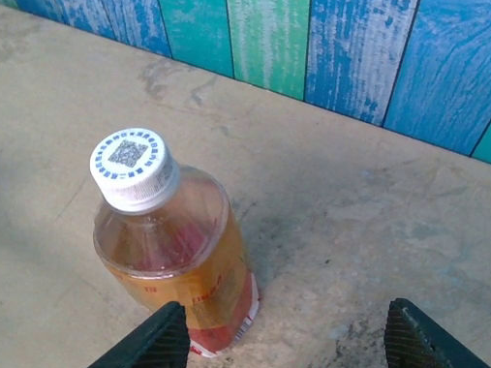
The gripper backs away from the amber tea bottle by moving to the right.
Keeping the gripper fixed, to line up with it the white cap @ (133, 167) would have to be pushed in this view to the right.
For the amber tea bottle versus the white cap @ (133, 167) in the camera frame, the vertical direction is down.
